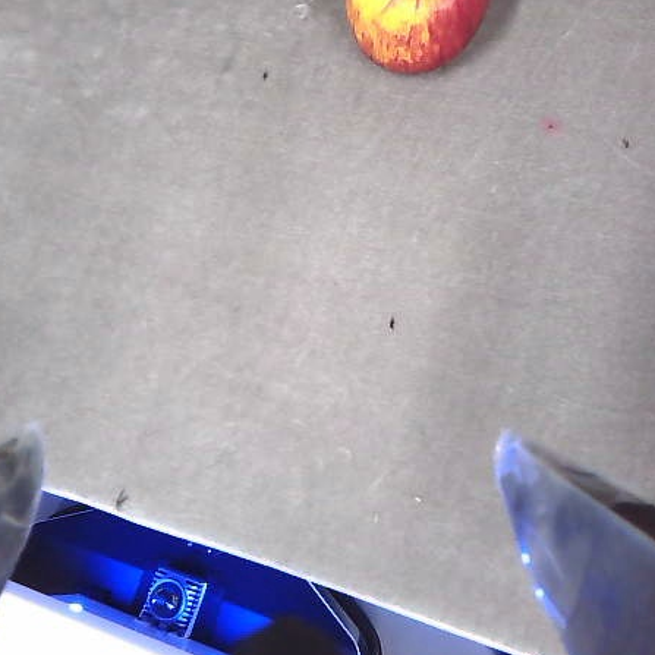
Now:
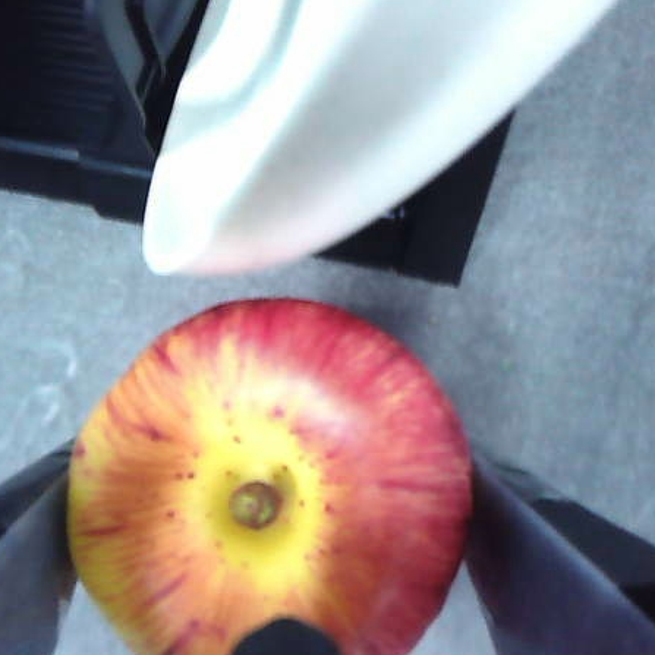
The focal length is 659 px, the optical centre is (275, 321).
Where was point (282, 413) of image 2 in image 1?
out of view
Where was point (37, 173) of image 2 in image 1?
out of view
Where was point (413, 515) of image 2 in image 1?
out of view
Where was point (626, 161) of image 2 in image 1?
out of view
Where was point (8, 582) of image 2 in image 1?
on the gripper
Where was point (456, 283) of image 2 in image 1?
out of view
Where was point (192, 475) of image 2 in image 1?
out of view
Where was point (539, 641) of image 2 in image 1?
on the gripper
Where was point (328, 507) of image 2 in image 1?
out of view
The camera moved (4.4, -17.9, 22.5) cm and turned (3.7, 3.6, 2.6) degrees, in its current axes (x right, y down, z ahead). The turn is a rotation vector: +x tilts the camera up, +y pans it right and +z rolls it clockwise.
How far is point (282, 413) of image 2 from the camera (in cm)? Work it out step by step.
Same point in image 1: out of view, so can't triangulate
Depth by eye ≈ 10.2 cm
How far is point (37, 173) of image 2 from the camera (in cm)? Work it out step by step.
Same point in image 1: out of view, so can't triangulate
Depth by eye ≈ 18.6 cm
